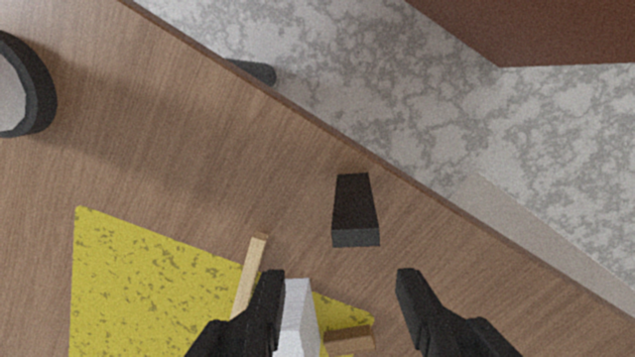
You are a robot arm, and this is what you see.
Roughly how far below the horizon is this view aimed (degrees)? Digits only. 69
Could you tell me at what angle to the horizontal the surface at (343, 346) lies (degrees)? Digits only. 0
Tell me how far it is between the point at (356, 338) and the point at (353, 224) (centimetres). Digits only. 19.3
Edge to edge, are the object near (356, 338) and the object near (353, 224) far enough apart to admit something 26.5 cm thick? no
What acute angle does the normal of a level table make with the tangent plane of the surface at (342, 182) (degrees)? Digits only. 0
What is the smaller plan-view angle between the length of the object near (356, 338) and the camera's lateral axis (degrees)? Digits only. 19
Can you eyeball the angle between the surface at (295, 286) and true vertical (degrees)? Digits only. 0
